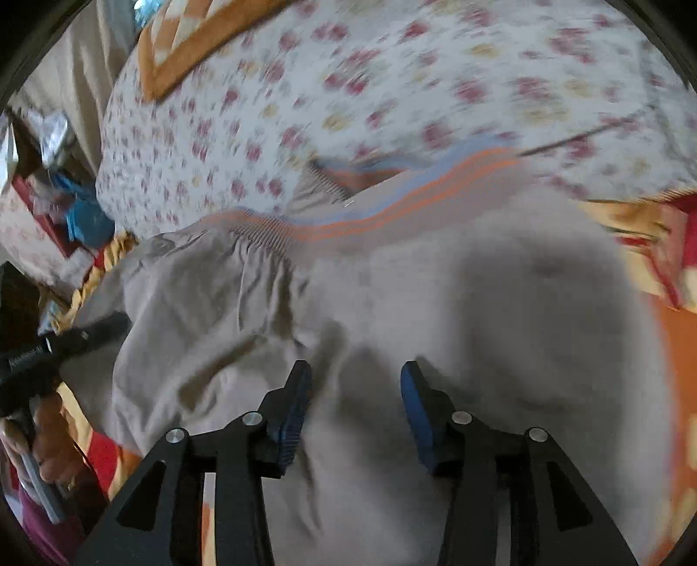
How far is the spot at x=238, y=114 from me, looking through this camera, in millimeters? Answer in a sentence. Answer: Relative to the camera, the spot at x=238, y=114 sits at a depth of 274 millimeters.
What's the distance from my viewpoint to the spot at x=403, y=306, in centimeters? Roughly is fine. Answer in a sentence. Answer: Looking through the camera, the spot at x=403, y=306 is about 14 centimeters away.
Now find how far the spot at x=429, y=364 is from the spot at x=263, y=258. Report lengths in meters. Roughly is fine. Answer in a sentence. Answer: The actual distance between the spot at x=263, y=258 and the spot at x=429, y=364 is close to 0.14 meters.
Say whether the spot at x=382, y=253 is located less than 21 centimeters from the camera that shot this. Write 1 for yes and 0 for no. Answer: 1
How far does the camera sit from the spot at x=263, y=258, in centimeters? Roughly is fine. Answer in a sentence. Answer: Relative to the camera, the spot at x=263, y=258 sits at a depth of 19 centimeters.
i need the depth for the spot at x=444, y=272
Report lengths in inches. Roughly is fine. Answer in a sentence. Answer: Looking through the camera, the spot at x=444, y=272 is about 5 inches away.
